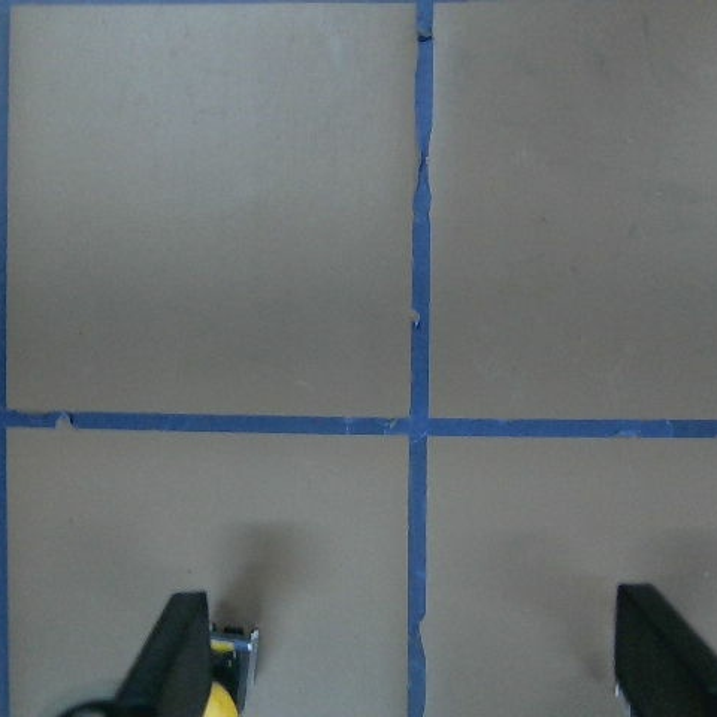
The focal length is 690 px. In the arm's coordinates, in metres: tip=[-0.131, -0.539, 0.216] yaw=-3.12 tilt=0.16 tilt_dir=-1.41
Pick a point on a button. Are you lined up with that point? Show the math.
Button: pixel (229, 669)
Spot straight below the gripper: (390, 479)
Gap right in the image ≈ -0.086 m
Gap up in the image ≈ -0.091 m
Image right, in the arm's axes = (cos(yaw), sin(yaw)) = (cos(-3.12), sin(-3.12)) = (-1.000, -0.022)
Image up, in the arm's axes = (-sin(yaw), cos(yaw)) = (0.022, -1.000)
Move = gap right * image right + gap up * image up = -0.086 * (-1.000, -0.022) + (-0.091) * (0.022, -1.000) = (0.084, 0.093) m
Goal = tip + move = (-0.131, -0.539) + (0.084, 0.093) = (-0.047, -0.446) m
Length of the move = sqrt(0.084^2 + 0.093^2) = 0.125 m
Lined up (within 0.02 m)? 0.125 >= 0.02, so no
